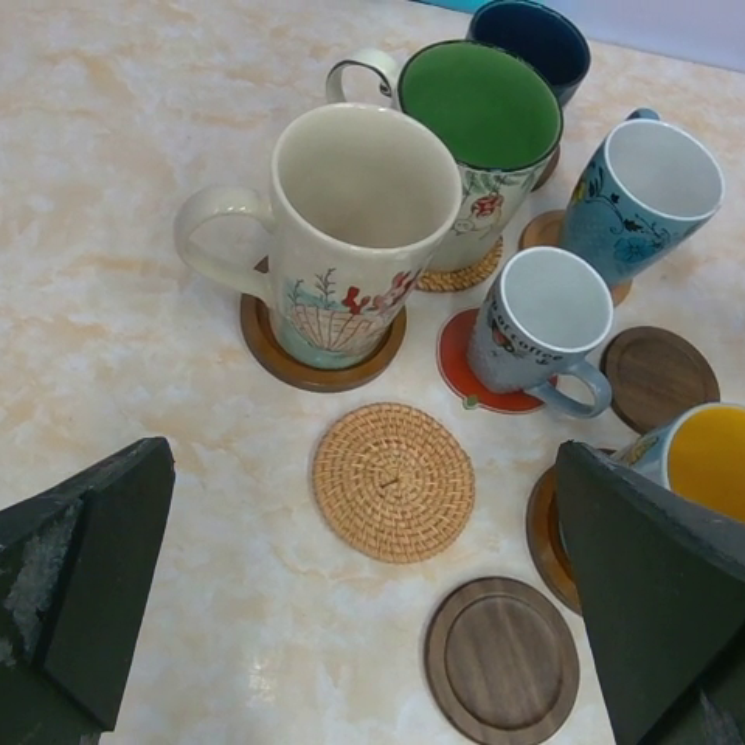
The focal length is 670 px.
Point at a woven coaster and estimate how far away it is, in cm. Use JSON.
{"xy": [390, 466], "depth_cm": 40.8}
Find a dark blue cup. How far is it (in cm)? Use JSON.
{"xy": [547, 50], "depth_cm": 49.1}
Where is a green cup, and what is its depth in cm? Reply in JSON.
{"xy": [464, 86], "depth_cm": 42.4}
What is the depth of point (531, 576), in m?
0.400
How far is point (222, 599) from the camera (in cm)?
36.3
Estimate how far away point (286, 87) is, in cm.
53.2
